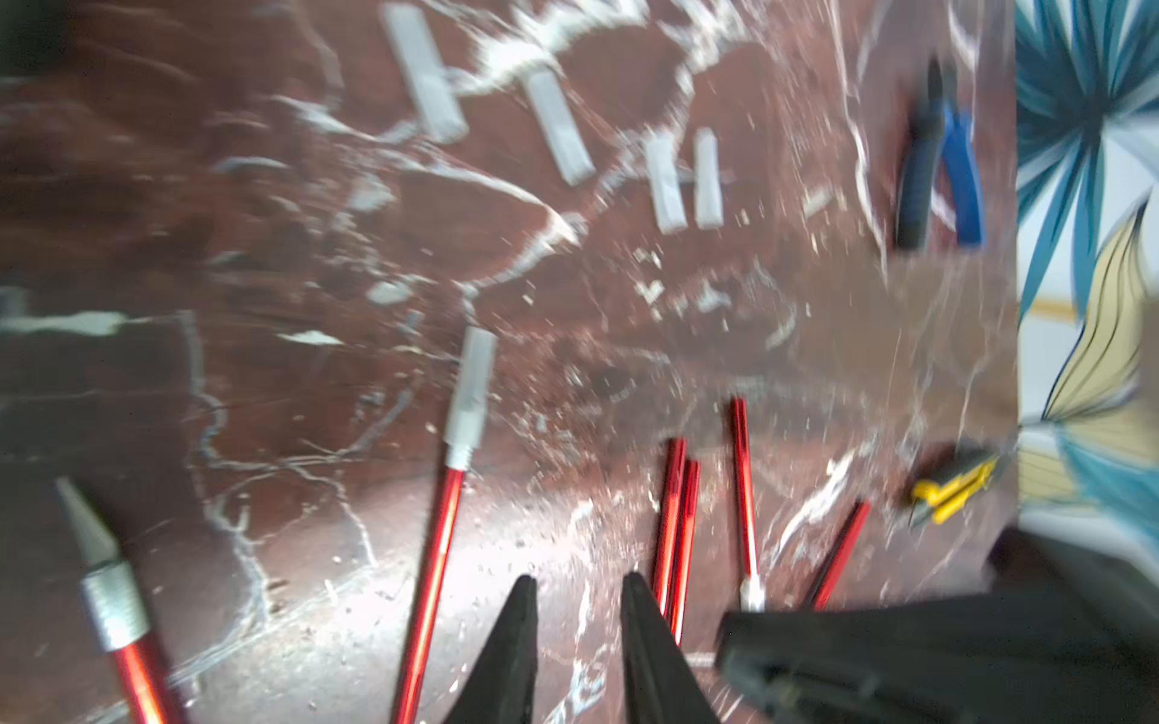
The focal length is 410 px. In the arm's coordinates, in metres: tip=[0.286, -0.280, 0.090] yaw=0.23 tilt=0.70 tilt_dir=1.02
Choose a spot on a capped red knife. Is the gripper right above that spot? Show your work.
Capped red knife: pixel (439, 551)
Spot straight below the gripper: (481, 499)
Error right in the image ≈ -0.016 m
Error up in the image ≈ -0.016 m
Image right, in the arm's axes = (cos(yaw), sin(yaw)) = (cos(0.23), sin(0.23)) = (0.974, 0.228)
Image up, in the arm's axes = (-sin(yaw), cos(yaw)) = (-0.228, 0.974)
Move = error right × image right + error up × image up = -0.016 × (0.974, 0.228) + (-0.016) × (-0.228, 0.974) = (-0.012, -0.019) m
Goal = tip + move = (0.286, -0.280) + (-0.012, -0.019) = (0.274, -0.299) m
Length of the move = √((-0.012)² + (-0.019)²) = 0.022 m
Lined up (within 0.02 m)? 0.022 ≥ 0.02, so no
